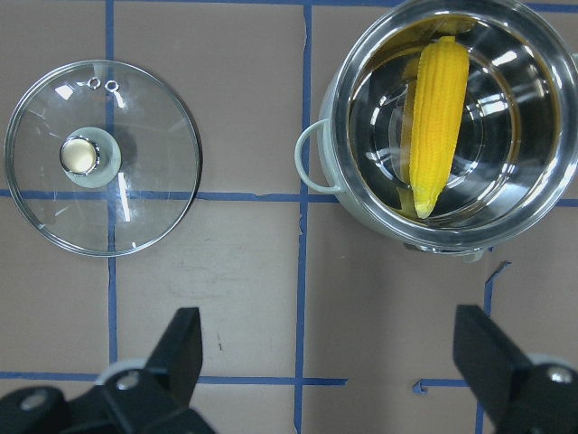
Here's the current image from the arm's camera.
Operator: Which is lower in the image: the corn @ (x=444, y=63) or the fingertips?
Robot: the fingertips
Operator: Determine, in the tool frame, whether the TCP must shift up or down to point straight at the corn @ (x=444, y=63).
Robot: up
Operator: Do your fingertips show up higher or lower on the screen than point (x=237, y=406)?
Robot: higher
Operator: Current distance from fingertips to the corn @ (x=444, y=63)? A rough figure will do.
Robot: roughly 14 in
